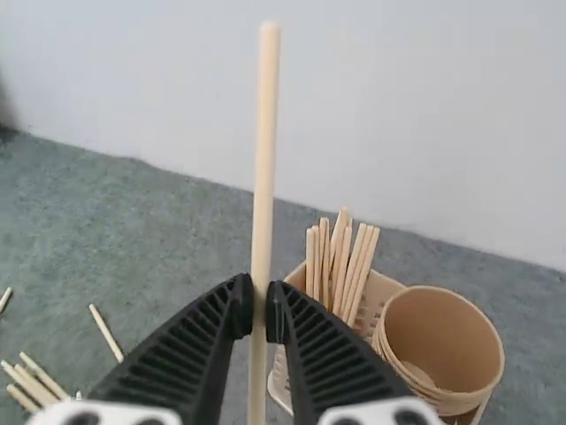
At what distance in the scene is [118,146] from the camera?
0.59 m

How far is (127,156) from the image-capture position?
601 mm

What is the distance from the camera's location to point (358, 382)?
3.31 inches

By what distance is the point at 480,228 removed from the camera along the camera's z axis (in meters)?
0.54

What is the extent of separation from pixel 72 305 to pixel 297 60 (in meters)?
0.36

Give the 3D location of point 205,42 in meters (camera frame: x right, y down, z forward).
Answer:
(-0.098, -0.193, 0.454)

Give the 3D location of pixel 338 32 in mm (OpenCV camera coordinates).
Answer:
(47, -186, 412)

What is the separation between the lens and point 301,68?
17.59 inches

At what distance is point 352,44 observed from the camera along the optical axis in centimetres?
41.7

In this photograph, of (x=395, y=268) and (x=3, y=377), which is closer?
(x=3, y=377)

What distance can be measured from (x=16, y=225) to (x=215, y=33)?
336 mm

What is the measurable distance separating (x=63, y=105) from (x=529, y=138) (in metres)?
0.60

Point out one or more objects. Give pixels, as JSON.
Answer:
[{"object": "single wooden chopstick", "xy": [263, 168]}]

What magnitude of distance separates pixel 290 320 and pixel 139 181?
51.4 cm

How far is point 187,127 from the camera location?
0.54m

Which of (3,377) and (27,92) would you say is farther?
(27,92)

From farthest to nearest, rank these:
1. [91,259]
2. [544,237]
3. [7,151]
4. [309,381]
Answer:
[7,151]
[544,237]
[91,259]
[309,381]

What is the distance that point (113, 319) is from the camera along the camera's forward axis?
1.382 ft
